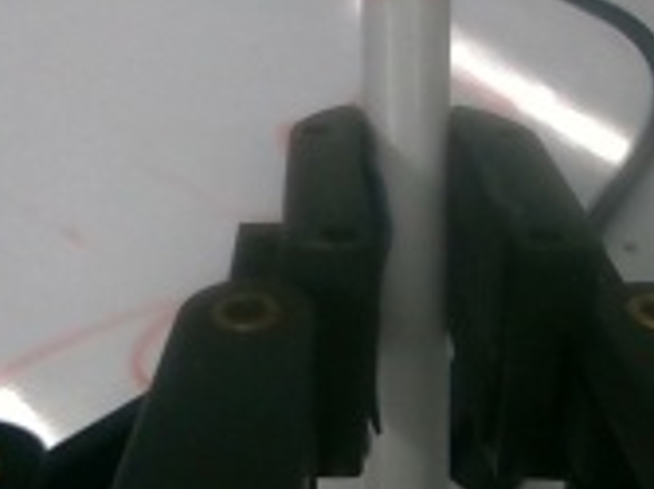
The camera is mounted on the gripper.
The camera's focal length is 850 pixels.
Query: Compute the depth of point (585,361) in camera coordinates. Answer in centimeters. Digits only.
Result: 7.3
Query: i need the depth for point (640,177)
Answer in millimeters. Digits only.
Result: 141
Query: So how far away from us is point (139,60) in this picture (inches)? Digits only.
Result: 6.7
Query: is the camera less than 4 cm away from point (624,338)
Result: No
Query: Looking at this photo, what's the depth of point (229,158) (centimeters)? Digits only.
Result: 15.9
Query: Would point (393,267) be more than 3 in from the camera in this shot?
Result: Yes
